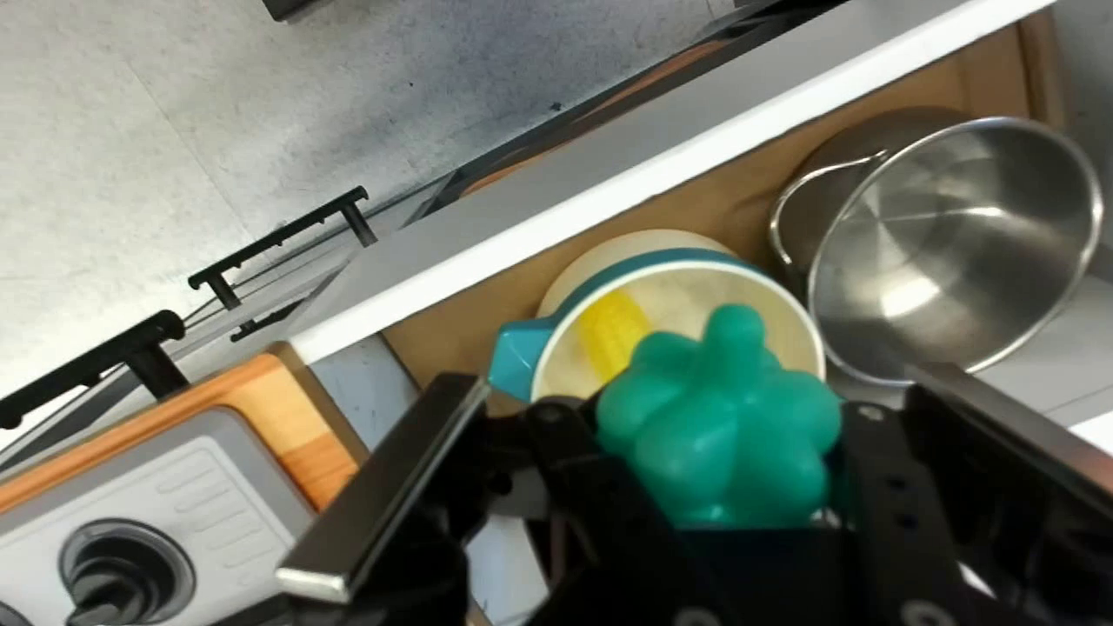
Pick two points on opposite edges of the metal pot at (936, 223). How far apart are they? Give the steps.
True size ≈ 12.3 cm
Edge pixels: (885, 113), (1007, 354)
Apparent size = √((1007 − 885)² + (354 − 113)²) = 270 px
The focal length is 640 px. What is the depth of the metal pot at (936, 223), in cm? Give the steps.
Distance = focal length × true size / apparent size = 640 × 12.3 / 270 = 29.2 cm
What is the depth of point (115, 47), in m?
0.707
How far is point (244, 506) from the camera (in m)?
0.235
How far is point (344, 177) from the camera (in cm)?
76.4
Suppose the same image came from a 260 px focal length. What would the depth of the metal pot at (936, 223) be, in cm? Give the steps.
Distance = focal length × true size / apparent size = 260 × 12.3 / 270 = 11.8 cm
